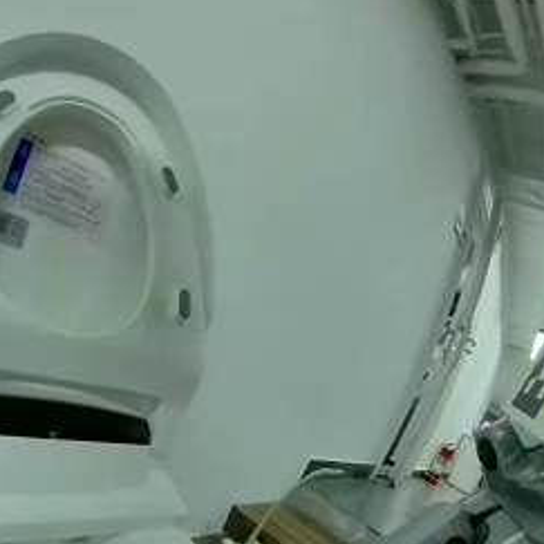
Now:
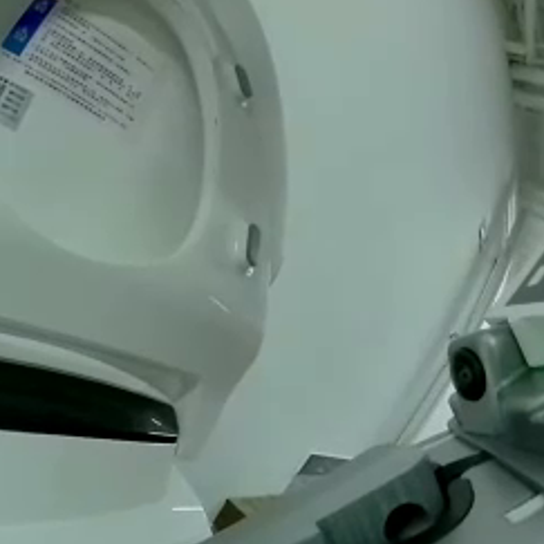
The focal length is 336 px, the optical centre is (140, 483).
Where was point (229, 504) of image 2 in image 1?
[235, 509]
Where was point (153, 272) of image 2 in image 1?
[116, 336]
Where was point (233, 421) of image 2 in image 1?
[227, 435]
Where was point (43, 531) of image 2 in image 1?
[62, 501]
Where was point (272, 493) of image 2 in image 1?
[284, 503]
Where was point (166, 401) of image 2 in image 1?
[141, 417]
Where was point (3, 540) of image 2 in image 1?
[37, 505]
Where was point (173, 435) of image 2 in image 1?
[147, 439]
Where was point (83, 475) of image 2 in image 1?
[86, 466]
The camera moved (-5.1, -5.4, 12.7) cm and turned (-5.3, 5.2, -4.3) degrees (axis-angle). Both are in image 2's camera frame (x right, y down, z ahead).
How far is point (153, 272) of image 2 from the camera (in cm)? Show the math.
In image 1: (116, 336)
Lens distortion: too large to triangulate
Depth ≈ 19.7 cm
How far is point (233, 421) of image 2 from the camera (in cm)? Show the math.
In image 1: (227, 435)
Lens distortion: small
With the camera's turn undone = (227, 435) rotated by (5.3, -5.2, 4.3) degrees = (201, 410)
Disparity in x = 201 − 233 = -32 px
Pixels from centre = 201 − 140 = 61 px
Depth = (focal length × move right − pixels from centre × move ahead) / disparity = (336 × (-5.1) − 61 × 12.7) / (-32) = (-1713.6 − 774.7) / (-32) = -2488.3 / (-32) = 77.8 cm
